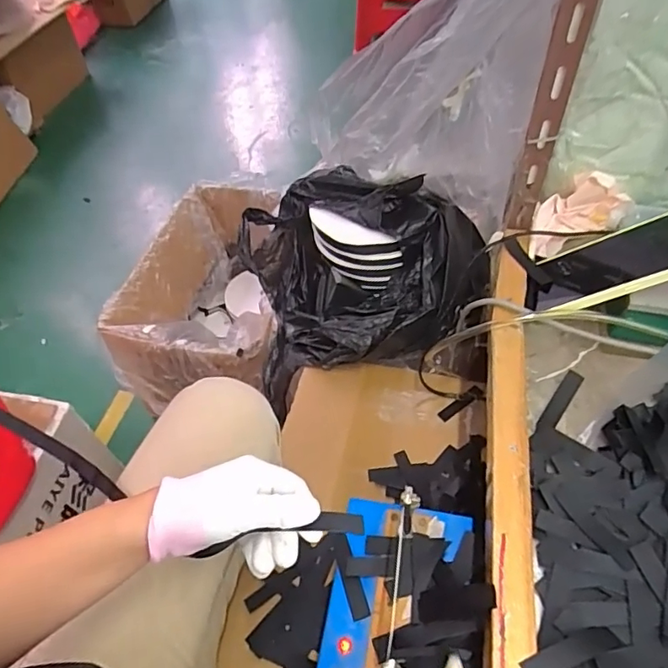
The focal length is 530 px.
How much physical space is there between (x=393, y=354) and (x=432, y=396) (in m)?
0.077

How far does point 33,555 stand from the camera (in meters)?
0.351

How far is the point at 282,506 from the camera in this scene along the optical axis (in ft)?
1.292

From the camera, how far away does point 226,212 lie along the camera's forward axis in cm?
131.4

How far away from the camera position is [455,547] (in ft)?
1.520

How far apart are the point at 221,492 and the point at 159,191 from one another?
1.691m

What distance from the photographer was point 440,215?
0.758 metres

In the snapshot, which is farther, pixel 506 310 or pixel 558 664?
pixel 506 310

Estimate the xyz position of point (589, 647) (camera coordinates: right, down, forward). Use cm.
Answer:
(16.7, 20.5, 34.5)

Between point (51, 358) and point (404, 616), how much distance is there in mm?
1316

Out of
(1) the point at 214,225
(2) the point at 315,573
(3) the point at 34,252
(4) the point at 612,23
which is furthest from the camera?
(3) the point at 34,252

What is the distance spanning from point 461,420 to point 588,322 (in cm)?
22.2

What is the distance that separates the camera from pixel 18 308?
5.152 feet

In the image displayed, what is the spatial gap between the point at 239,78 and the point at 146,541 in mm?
2421

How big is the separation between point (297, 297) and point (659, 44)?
0.530m

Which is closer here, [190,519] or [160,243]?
[190,519]

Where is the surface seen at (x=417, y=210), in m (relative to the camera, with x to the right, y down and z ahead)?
(0.119, -0.176, 0.750)

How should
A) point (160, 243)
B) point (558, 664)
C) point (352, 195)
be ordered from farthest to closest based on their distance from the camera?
point (160, 243)
point (352, 195)
point (558, 664)

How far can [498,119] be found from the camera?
62.9 cm

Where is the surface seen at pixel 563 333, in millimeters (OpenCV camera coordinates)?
(228, 0, 523)

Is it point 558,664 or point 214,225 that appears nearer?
point 558,664

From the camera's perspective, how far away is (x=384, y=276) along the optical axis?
2.606 feet

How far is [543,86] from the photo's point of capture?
0.473 metres
